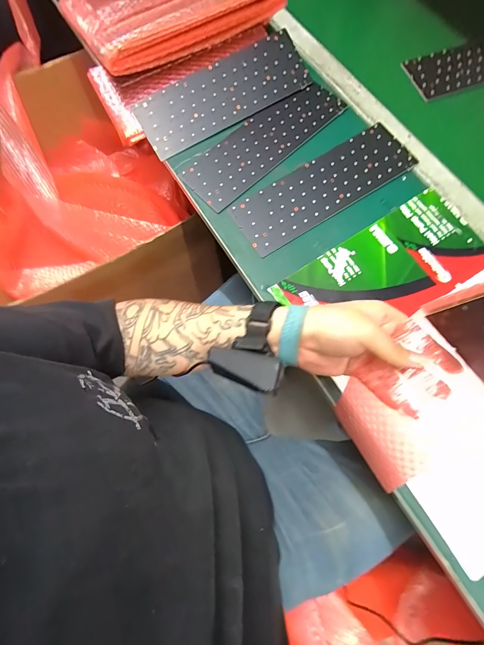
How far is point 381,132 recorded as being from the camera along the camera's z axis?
483 millimetres

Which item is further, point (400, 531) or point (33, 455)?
point (400, 531)

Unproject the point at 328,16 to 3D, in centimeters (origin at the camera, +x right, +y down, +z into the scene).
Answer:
(39.6, -139.1, 139.9)

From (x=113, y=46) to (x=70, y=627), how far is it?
0.62 metres

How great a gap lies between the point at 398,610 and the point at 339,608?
6.61 inches

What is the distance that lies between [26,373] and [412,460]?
320mm

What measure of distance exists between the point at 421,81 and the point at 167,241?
53.5 cm

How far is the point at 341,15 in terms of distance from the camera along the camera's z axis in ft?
4.57

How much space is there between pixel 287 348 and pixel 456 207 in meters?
0.36

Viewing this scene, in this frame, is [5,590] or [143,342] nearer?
[5,590]

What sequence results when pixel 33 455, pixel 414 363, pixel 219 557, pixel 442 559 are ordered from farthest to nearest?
pixel 442 559 → pixel 414 363 → pixel 219 557 → pixel 33 455

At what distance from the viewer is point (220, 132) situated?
0.49 m

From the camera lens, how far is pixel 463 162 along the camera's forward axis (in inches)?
59.90

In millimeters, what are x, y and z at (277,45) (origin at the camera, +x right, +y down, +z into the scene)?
(58, -454, 504)

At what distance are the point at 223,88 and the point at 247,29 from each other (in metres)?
0.10

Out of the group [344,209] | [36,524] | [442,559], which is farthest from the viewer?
[344,209]

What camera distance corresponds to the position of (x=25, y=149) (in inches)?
31.72

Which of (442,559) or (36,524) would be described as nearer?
(36,524)

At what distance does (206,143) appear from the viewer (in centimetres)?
49.1

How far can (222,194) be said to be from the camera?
462 mm

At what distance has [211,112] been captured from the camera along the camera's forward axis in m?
0.49

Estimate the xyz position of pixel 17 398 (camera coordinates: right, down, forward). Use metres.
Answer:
(-0.139, 0.047, 0.191)

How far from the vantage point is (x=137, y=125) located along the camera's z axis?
0.48 m
